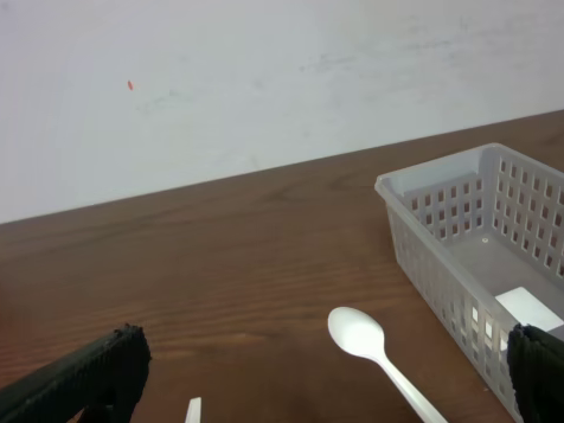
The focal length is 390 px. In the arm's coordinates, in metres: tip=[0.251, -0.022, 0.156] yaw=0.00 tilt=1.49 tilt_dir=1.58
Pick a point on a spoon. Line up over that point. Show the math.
Spoon: at (357, 332)
Where the gripper would land: below the picture
Gap right in the picture: about 0.002 m
Gap up in the picture: about 0.154 m
Picture right, in the arm's axes = (cos(yaw), sin(yaw)) = (cos(0.00), sin(0.00)) = (1.000, 0.000)
Picture up, in the arm's axes = (-sin(yaw), cos(yaw)) = (0.000, 1.000)
Move = gap right * picture right + gap up * picture up = 0.002 * (1.000, 0.000) + 0.154 * (0.000, 1.000) = (0.002, 0.154) m
Target = tip + move = (0.251, -0.022) + (0.002, 0.154) = (0.253, 0.132) m
Distance to move = sqrt(0.002^2 + 0.154^2) = 0.154 m
Lined up to begin with (within 0.02 m)? 0.154 >= 0.02, so no
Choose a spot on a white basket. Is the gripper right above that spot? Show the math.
White basket: at (504, 226)
Where the gripper would land: below the picture
Gap right in the picture: about 0.154 m
Gap up in the picture: about 0.248 m
Picture right, in the arm's axes = (cos(yaw), sin(yaw)) = (cos(0.00), sin(0.00)) = (1.000, 0.000)
Picture up, in the arm's axes = (-sin(yaw), cos(yaw)) = (0.000, 1.000)
Move = gap right * picture right + gap up * picture up = 0.154 * (1.000, 0.000) + 0.248 * (0.000, 1.000) = (0.154, 0.248) m
Target = tip + move = (0.251, -0.022) + (0.154, 0.248) = (0.405, 0.226) m
Distance to move = sqrt(0.154^2 + 0.248^2) = 0.292 m
Lined up (within 0.02 m)? 0.292 >= 0.02, so no
